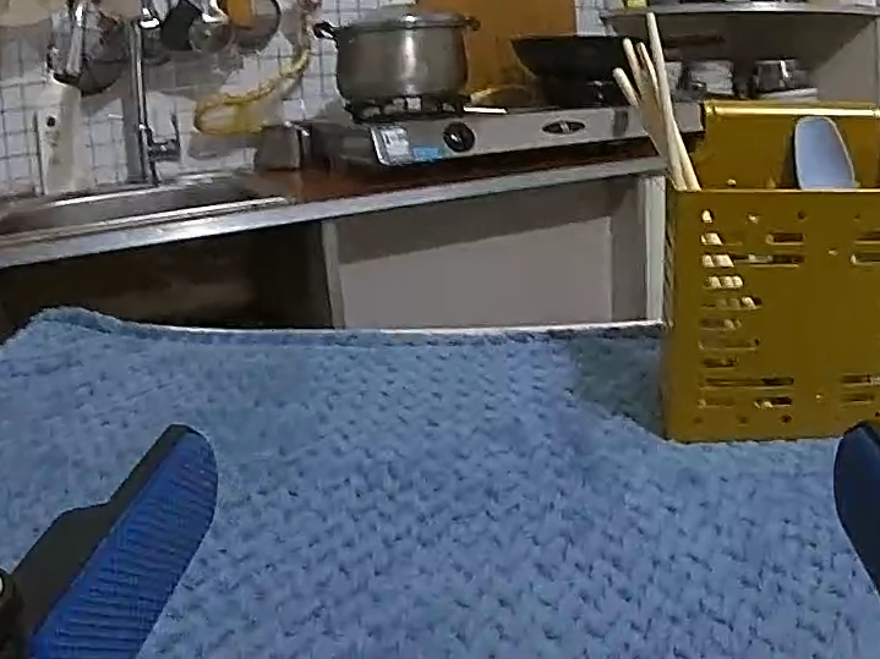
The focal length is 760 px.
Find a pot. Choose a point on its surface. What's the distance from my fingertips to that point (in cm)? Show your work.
Where the fingertips would meet: pixel (518, 419), depth ≈ 13.1 cm
Pot: pixel (399, 54), depth ≈ 129.5 cm
Forward = object depth - fingertip depth = 129.5 - 13.1 = 116.4 cm
Right of the fingertips ≈ -21.1 cm
Down from the fingertips ≈ -32.8 cm
Total distance = √(forward² + right² + down²) = √(116.4² + (-21.1)² + (-32.8)²) = 122.8 cm
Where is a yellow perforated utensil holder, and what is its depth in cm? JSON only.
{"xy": [815, 298], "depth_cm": 34.6}
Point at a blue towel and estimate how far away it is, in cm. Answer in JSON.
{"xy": [473, 616], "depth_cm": 24.6}
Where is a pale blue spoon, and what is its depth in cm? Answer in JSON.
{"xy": [821, 152], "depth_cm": 39.8}
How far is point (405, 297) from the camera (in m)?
1.216
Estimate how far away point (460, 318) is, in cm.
128.5
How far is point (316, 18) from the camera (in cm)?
151.7
